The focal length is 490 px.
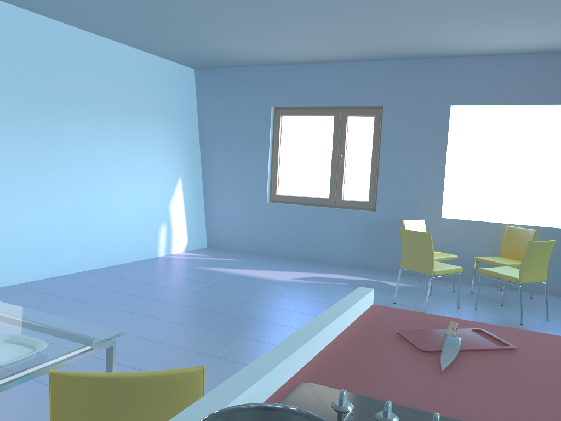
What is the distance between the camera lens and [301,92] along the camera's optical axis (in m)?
6.18

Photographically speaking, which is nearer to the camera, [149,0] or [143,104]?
[149,0]

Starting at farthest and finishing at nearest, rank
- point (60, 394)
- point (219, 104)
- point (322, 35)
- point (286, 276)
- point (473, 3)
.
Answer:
point (219, 104) → point (286, 276) → point (322, 35) → point (473, 3) → point (60, 394)

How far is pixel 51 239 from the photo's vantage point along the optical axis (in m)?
4.69

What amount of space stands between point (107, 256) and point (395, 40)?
378 cm

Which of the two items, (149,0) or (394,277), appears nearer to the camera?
(149,0)

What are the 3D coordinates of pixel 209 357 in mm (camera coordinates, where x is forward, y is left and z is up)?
(2978, 435, -898)

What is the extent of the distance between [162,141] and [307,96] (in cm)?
192

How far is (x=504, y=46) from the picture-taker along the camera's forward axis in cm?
483

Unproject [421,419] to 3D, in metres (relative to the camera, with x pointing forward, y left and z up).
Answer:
(0.84, -0.24, -0.36)

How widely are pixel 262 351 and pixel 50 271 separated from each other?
266 centimetres

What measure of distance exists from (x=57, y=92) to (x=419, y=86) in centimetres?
386

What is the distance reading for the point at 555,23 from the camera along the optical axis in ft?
13.3

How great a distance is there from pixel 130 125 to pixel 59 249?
1.66 m

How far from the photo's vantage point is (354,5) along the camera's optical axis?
153 inches

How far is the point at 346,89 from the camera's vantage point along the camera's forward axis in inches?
233

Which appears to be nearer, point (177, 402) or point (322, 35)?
point (177, 402)

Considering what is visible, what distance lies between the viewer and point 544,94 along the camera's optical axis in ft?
16.5

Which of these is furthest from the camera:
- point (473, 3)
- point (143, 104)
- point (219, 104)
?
point (219, 104)

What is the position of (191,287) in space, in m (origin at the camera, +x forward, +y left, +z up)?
(4.63, 0.85, -0.73)

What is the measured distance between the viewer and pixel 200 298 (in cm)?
427

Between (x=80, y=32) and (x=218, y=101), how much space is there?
209cm

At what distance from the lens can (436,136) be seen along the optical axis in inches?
217
